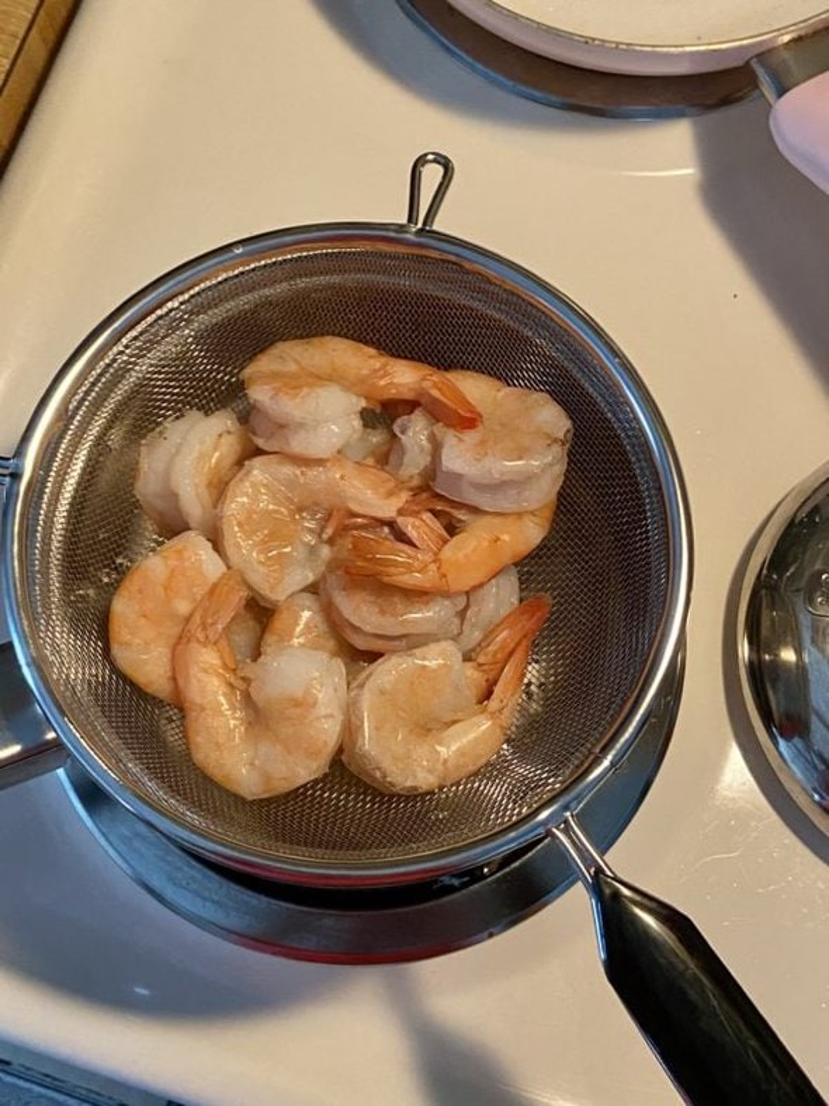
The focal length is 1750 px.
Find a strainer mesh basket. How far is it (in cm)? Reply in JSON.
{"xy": [569, 567], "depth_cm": 54.1}
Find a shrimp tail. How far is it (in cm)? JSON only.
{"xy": [381, 557], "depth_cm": 49.9}
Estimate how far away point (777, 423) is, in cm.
54.3
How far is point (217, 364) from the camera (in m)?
0.546
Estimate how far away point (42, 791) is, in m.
0.517
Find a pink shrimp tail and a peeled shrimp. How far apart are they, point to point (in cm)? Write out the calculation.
Pink shrimp tail: at (512, 645), depth: about 51.1 cm
Peeled shrimp: at (337, 392), depth: about 50.2 cm
Offset in the image plane: about 8.9 cm
Depth offset = 51.1 - 50.2 = 0.9 cm
Total distance = sqrt(offset in the image plane^2 + depth offset^2) = sqrt(8.9^2 + 0.9^2) = 8.9 cm
